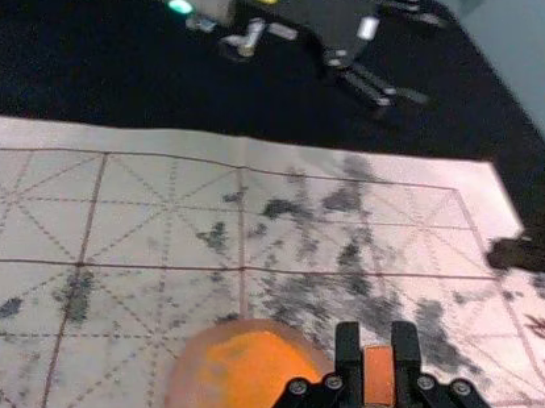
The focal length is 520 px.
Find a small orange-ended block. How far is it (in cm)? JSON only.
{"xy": [378, 371], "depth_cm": 14.7}
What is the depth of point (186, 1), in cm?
35.4
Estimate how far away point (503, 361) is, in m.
0.35
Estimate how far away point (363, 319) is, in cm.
34.4
